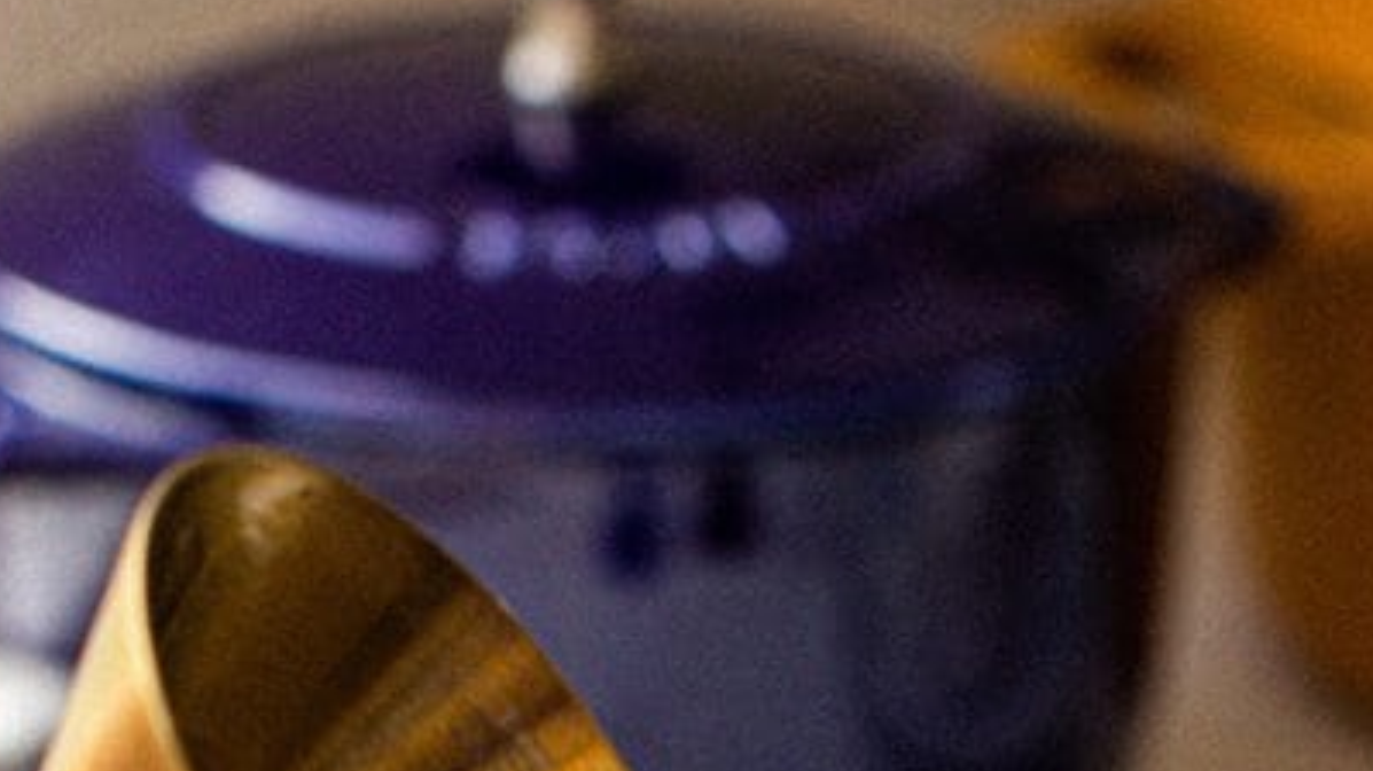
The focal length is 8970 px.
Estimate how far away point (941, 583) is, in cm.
107.1
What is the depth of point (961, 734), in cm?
108.6
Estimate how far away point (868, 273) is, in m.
1.068
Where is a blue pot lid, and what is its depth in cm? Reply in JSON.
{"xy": [572, 225], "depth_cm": 106.5}
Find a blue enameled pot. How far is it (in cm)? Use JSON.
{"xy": [658, 421], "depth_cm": 104.3}
